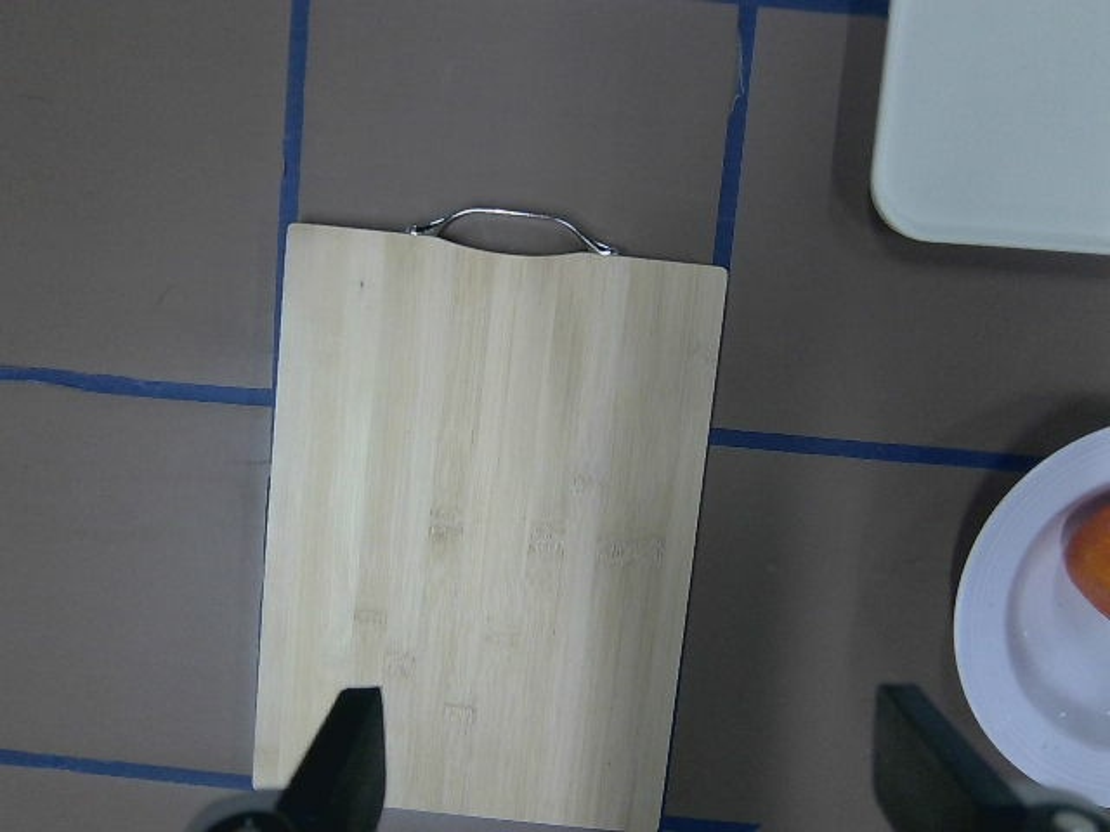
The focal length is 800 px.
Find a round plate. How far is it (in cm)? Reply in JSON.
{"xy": [1031, 637], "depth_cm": 45.9}
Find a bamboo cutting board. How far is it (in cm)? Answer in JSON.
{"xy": [491, 423], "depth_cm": 45.4}
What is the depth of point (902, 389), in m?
0.456
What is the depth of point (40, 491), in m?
0.474
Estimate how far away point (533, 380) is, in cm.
45.1
